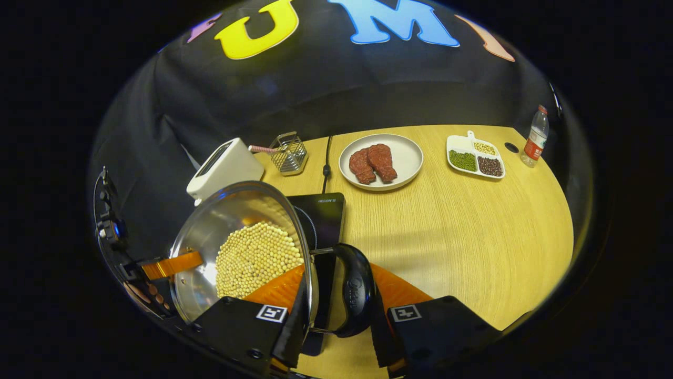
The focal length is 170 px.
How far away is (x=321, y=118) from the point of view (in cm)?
52.8

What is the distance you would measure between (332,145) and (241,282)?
48.9 centimetres

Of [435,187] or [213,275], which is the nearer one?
[213,275]

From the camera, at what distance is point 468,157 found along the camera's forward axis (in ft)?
1.057

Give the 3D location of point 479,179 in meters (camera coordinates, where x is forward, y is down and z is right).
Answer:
(0.289, -0.036, 0.326)

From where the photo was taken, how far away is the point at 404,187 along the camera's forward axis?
0.348 meters

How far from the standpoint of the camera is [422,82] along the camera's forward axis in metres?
0.364

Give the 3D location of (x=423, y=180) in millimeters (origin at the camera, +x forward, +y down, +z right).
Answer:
(344, -33, 191)

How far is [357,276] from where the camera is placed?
0.093 meters

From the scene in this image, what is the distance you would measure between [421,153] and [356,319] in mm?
386

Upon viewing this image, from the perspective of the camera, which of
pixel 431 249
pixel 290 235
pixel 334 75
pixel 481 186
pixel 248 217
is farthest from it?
pixel 334 75

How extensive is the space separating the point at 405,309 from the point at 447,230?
255 mm

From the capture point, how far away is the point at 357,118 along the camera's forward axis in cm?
51.7

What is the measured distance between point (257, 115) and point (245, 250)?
1.832 ft

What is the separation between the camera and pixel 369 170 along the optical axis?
384mm

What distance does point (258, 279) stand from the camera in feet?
0.539

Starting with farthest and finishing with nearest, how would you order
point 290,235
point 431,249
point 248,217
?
point 431,249
point 248,217
point 290,235

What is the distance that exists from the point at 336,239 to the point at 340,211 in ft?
0.195

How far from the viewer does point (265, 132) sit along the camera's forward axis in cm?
58.4

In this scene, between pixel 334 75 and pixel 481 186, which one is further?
pixel 334 75

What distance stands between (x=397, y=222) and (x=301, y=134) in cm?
49.2

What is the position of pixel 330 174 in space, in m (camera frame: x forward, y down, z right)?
(0.440, -0.056, -0.020)
